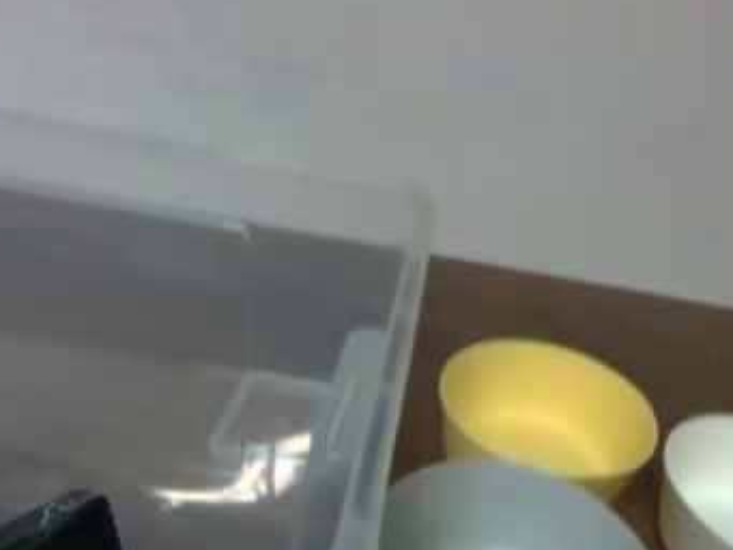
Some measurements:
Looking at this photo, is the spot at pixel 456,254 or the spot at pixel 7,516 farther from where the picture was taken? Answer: the spot at pixel 456,254
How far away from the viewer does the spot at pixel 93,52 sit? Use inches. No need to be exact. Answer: 23 in
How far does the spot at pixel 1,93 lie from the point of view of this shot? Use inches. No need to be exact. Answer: 24 in
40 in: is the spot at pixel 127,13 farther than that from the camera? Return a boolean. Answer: false
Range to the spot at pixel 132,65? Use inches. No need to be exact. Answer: 23 in
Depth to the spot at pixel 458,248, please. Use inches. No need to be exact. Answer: 24 in
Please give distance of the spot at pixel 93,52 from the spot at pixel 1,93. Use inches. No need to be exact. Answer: 4 in
